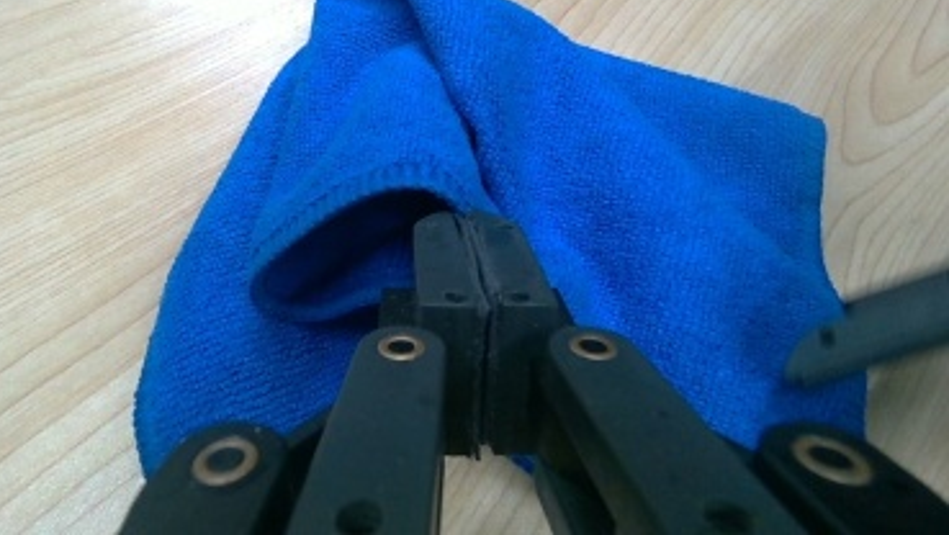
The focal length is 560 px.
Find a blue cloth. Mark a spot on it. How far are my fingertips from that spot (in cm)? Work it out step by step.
Where the fingertips would meet: pixel (452, 263), depth ≈ 11.4 cm
Blue cloth: pixel (438, 106), depth ≈ 12.8 cm
Forward = object depth - fingertip depth = 12.8 - 11.4 = 1.4 cm
Right of the fingertips ≈ -0.2 cm
Down from the fingertips ≈ -3.5 cm
Total distance = √(forward² + right² + down²) = √(1.4² + (-0.2)² + (-3.5)²) = 3.8 cm
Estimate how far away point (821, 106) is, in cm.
20.3
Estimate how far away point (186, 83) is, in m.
0.204
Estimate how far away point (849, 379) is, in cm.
11.2
